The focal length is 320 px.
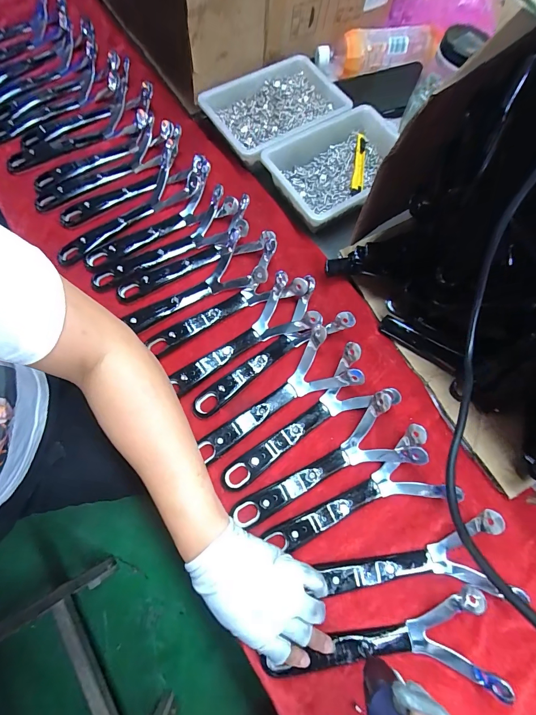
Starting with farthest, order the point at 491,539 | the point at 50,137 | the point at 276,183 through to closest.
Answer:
the point at 50,137 → the point at 276,183 → the point at 491,539

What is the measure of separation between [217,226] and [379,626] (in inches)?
20.66

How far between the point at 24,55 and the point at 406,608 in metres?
1.026

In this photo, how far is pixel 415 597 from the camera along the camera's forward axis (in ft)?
1.115

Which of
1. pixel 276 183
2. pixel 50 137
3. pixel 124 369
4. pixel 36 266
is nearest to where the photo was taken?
pixel 36 266

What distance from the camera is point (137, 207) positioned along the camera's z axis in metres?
0.480

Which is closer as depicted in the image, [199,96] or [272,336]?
[272,336]

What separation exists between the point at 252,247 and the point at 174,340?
170mm

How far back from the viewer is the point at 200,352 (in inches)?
16.01

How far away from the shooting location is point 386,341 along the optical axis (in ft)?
1.403

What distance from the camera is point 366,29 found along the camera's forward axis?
548 mm

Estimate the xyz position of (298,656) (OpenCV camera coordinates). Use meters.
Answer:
(0.030, 0.286, 0.306)

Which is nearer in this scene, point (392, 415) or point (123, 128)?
point (392, 415)

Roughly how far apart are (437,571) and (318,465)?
0.544ft

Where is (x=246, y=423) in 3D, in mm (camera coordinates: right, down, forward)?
(-25, 79, 381)

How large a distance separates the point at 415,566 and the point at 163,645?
82.8cm

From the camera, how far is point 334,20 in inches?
21.36

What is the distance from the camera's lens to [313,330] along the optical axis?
40.7 cm

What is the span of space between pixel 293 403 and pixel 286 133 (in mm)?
413

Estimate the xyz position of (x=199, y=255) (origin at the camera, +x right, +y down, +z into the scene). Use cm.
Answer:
(-9.7, -14.6, 45.6)

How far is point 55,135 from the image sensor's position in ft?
1.719

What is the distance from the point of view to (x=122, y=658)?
82.2 centimetres

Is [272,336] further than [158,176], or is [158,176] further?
[158,176]
